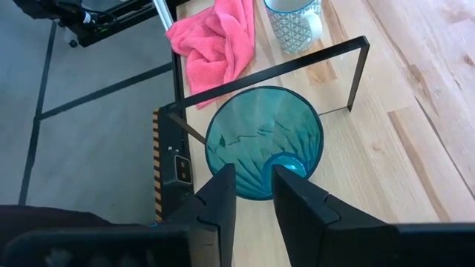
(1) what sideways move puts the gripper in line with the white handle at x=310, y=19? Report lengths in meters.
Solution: Right by 0.093 meters.
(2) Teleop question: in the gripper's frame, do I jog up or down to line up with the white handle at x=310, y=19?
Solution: Up.
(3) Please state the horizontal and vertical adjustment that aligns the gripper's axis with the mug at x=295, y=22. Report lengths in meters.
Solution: Right by 0.075 meters and up by 0.084 meters.
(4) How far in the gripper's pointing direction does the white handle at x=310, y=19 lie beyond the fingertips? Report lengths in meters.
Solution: Around 0.279 meters.
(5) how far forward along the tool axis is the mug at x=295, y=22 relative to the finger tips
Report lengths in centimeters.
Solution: Around 29.3 centimeters.
